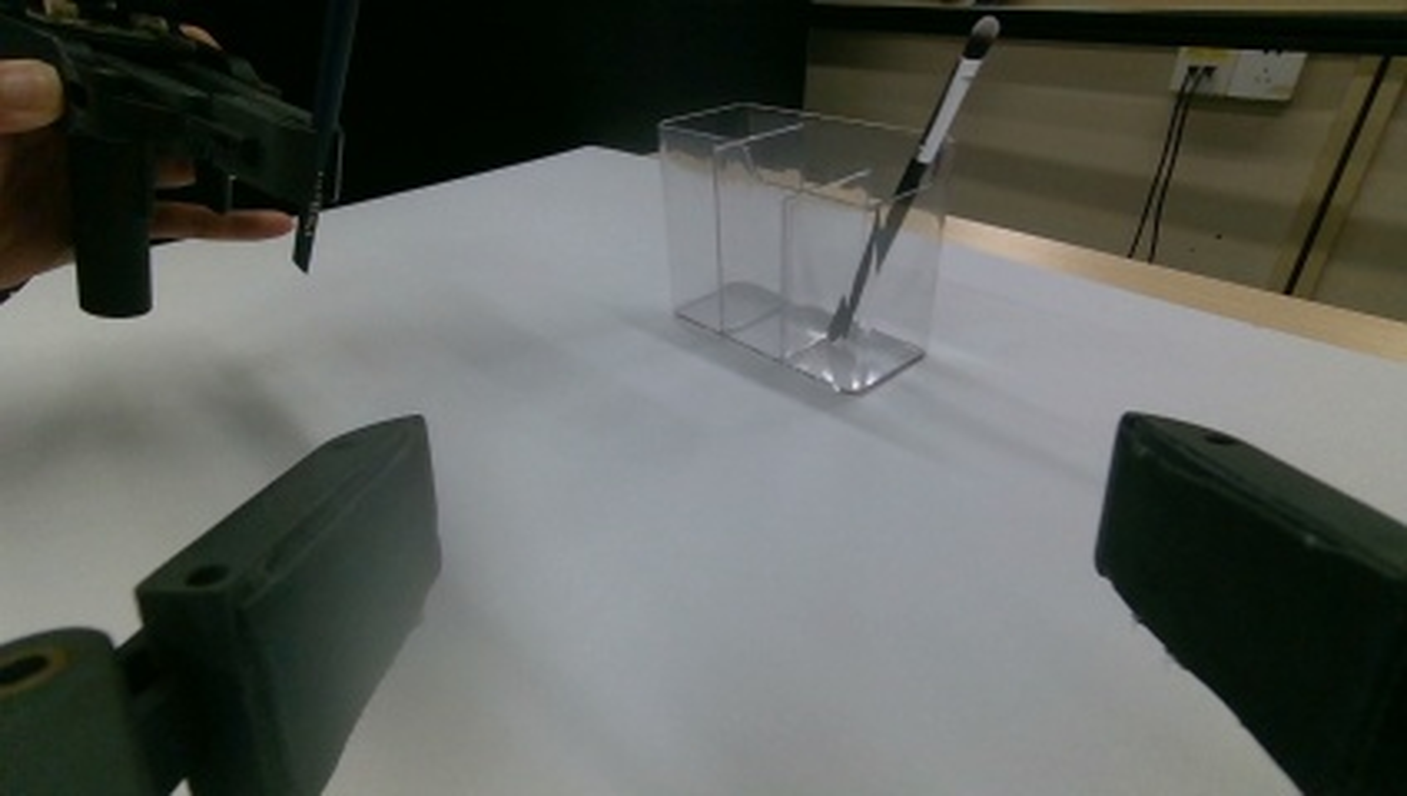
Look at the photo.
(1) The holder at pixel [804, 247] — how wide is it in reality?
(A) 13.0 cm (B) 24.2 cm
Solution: (A) 13.0 cm
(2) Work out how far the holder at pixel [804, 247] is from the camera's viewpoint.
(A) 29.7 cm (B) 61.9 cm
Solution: (A) 29.7 cm
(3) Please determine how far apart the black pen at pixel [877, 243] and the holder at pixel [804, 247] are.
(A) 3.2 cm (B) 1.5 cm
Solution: (A) 3.2 cm
